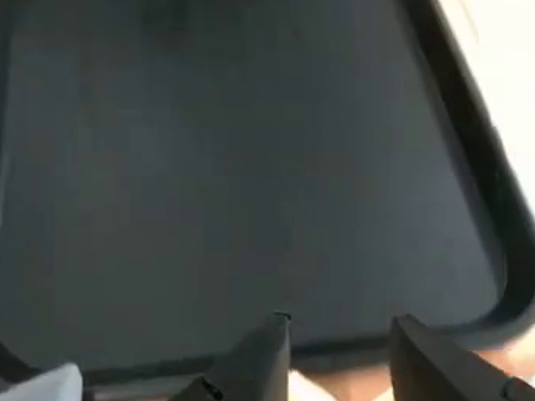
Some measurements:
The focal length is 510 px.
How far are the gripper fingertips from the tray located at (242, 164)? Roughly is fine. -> 0.25m.
